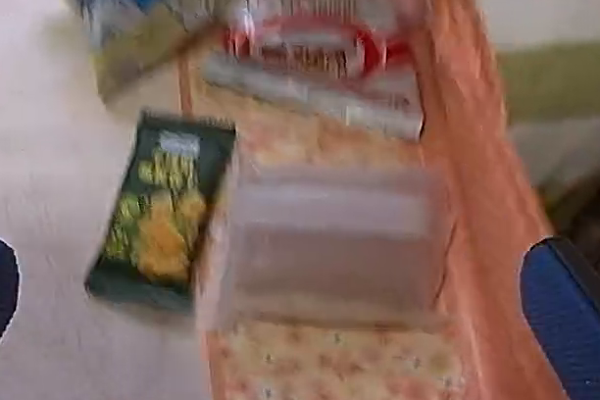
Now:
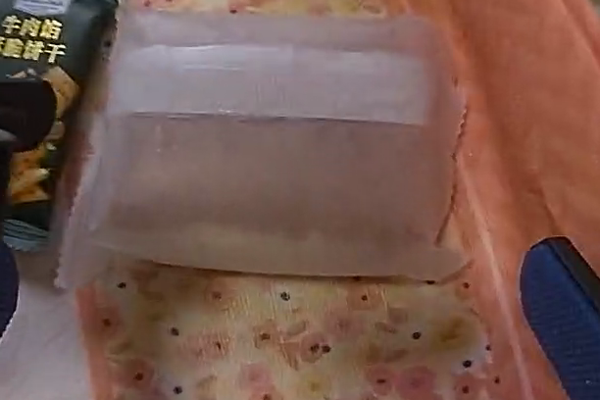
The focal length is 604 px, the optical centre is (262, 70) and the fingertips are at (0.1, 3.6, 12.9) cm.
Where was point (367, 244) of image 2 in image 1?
[389, 307]
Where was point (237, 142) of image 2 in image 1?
[312, 245]
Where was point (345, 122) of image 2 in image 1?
[377, 234]
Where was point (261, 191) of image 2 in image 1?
[326, 274]
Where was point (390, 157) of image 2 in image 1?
[404, 256]
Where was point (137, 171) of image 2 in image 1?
[251, 261]
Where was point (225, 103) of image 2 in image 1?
[304, 220]
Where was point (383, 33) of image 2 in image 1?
[404, 179]
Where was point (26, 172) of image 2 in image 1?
[174, 257]
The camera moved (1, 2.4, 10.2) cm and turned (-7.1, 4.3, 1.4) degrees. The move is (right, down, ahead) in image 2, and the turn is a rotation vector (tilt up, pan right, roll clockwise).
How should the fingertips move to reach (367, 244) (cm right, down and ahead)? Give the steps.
In image 1: (389, 307)
Lens distortion: too large to triangulate
Depth by eye ≈ 14.1 cm
Right of the camera = (x - centre x) × depth / focal length = (367 - 262) × 14.1 / 604 = 2.5 cm
Down from the camera = (y - centre y) × depth / focal length = (244 - 70) × 14.1 / 604 = 4.1 cm
Offset = (right, down, depth) - fingertips = (2.5, 4.1, 14.1) - (0.1, 3.6, 12.9) = (2.4, 0.5, 1.2) cm
Is that point where the fingertips would close? maybe
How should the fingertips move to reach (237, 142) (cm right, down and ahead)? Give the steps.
In image 1: (312, 245)
Lens distortion: too large to triangulate
Depth by eye ≈ 14.6 cm
Right of the camera = (x - centre x) × depth / focal length = (237 - 262) × 14.6 / 604 = -0.6 cm
Down from the camera = (y - centre y) × depth / focal length = (142 - 70) × 14.6 / 604 = 1.7 cm
Offset = (right, down, depth) - fingertips = (-0.6, 1.7, 14.6) - (0.1, 3.6, 12.9) = (-0.7, -1.9, 1.7) cm
Is that point where the fingertips would close? no
